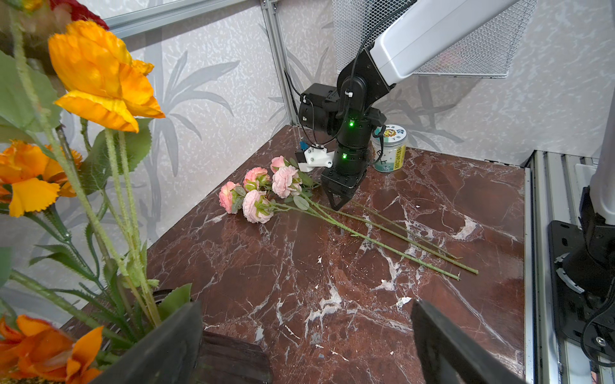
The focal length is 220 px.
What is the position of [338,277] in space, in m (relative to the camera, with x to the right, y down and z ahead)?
(0.060, 0.152, 0.401)

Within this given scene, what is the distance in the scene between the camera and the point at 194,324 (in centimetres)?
9.0

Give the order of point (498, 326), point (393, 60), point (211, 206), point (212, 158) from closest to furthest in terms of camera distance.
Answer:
point (393, 60) → point (498, 326) → point (211, 206) → point (212, 158)

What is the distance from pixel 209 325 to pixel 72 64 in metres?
0.390

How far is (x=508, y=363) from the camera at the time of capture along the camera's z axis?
28.4 centimetres

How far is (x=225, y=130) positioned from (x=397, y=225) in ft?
1.786

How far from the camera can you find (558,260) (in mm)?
338

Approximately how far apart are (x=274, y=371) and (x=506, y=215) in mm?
502

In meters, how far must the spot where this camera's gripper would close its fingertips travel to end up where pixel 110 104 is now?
0.175

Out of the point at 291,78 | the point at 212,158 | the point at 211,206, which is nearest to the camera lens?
the point at 211,206

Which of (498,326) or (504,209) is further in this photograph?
(504,209)

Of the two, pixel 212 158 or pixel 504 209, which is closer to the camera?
pixel 504 209

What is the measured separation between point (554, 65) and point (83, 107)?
71.5 cm

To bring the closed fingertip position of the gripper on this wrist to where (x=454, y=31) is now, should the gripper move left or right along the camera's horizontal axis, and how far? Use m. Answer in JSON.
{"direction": "right", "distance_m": 0.154}

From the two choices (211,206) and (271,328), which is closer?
(271,328)

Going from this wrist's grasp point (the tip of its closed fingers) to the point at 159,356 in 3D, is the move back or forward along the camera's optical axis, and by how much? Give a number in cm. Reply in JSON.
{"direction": "back", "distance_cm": 2.5}

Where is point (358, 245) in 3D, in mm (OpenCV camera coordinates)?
(106, 104, 437)

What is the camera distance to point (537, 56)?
0.429 metres

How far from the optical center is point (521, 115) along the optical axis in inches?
19.55

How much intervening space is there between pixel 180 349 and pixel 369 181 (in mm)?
524

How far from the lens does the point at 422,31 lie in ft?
0.769

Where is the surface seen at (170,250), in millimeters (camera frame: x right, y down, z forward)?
(-326, 133, 516)

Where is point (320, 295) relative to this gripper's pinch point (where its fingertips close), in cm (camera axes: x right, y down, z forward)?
(2.4, 12.5, 28.9)

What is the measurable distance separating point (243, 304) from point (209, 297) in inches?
2.92

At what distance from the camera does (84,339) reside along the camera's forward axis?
0.383 feet

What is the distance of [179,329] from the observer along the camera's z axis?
0.080 meters

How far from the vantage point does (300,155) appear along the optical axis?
46.1 cm
